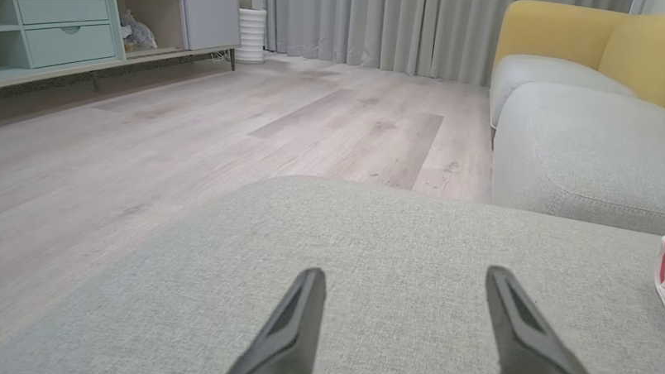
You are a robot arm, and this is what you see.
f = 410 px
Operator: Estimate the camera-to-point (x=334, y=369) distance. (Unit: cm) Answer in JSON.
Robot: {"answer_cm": 20.1}
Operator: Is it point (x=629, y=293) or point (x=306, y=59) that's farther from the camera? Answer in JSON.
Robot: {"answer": "point (x=306, y=59)"}
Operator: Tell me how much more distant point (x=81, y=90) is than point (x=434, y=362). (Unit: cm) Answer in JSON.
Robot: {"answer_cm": 198.4}
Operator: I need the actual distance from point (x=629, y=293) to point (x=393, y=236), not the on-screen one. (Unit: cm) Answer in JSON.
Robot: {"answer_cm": 18.3}
